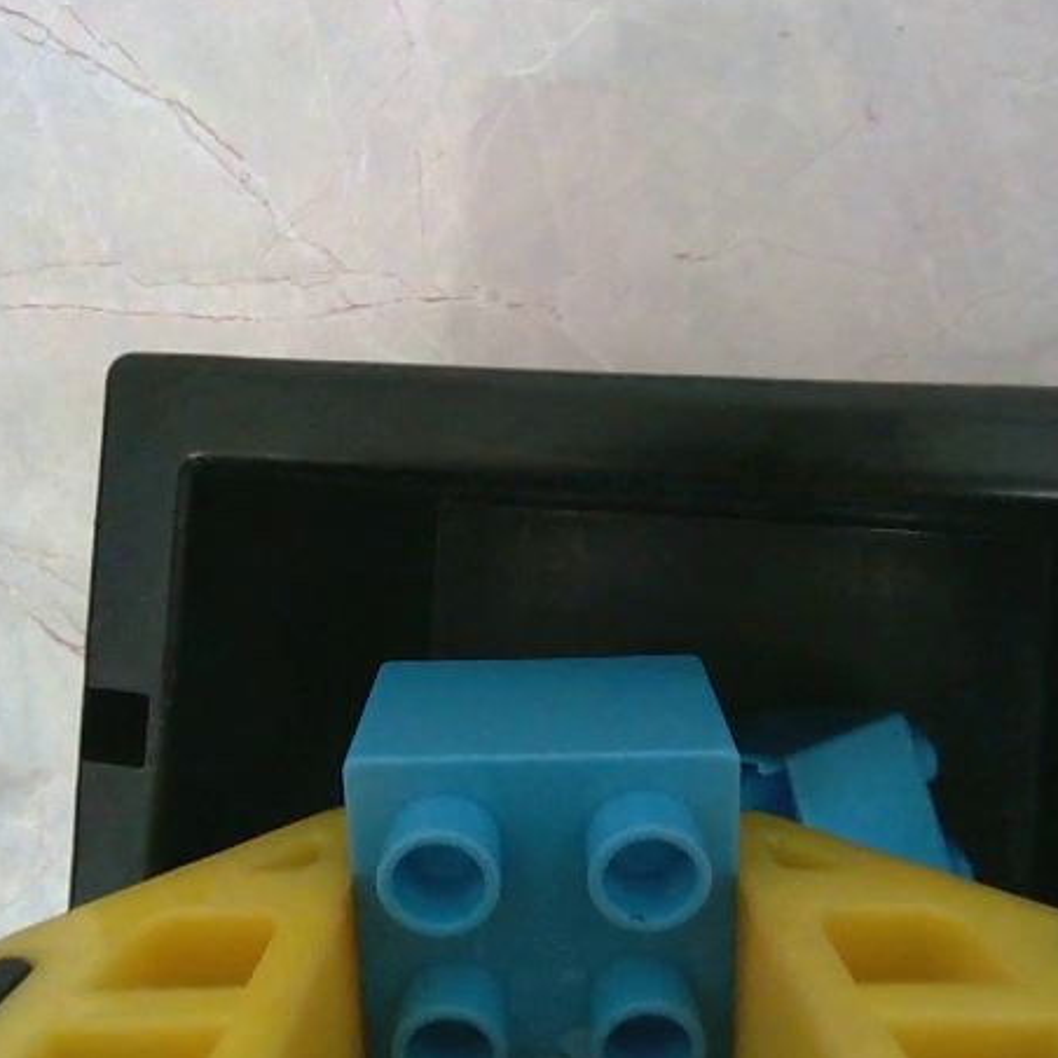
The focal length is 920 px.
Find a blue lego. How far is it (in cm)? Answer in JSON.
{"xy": [537, 850], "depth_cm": 7.5}
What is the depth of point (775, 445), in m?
0.074
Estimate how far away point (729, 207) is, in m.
0.152
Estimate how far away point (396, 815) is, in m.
0.074
